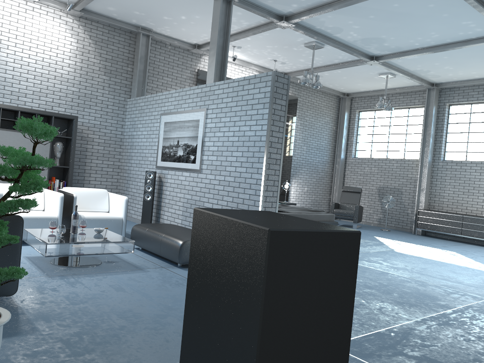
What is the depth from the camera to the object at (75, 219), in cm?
463.1
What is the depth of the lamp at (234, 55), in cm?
949.4
